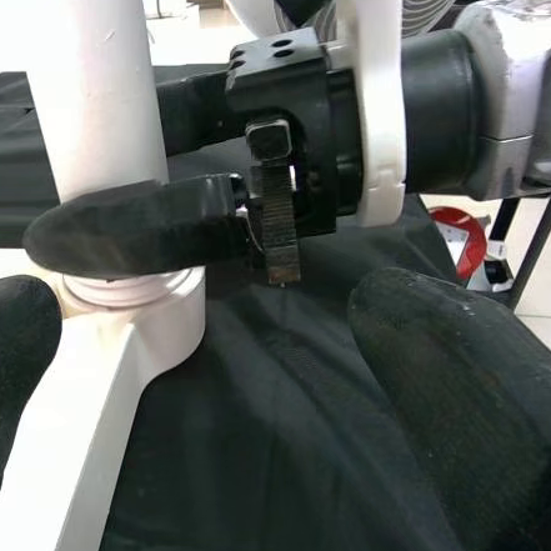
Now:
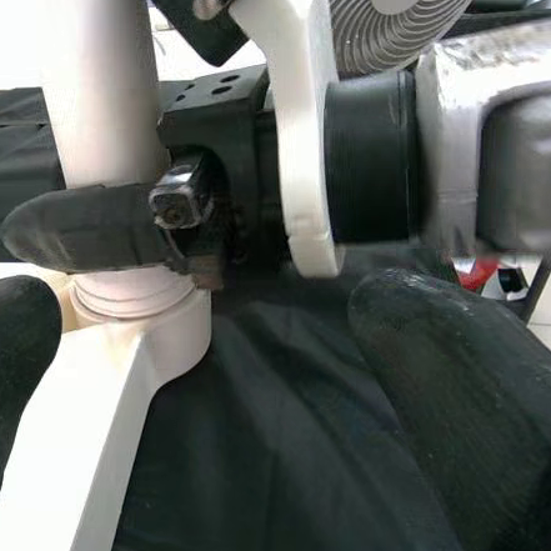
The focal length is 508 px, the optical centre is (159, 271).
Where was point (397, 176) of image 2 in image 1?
moved
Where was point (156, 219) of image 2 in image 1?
moved
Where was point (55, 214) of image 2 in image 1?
moved
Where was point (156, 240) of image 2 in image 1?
moved
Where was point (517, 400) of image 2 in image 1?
on the gripper
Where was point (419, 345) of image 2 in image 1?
on the gripper
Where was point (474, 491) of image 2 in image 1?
on the gripper
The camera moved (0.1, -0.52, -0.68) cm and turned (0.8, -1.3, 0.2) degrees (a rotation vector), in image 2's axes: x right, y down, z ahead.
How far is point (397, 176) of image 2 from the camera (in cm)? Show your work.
Same point in image 1: it moved, so can't triangulate
Estimated depth: about 11.5 cm
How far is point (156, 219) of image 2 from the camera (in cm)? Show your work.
Same point in image 1: it moved, so can't triangulate
Estimated depth: about 12.6 cm
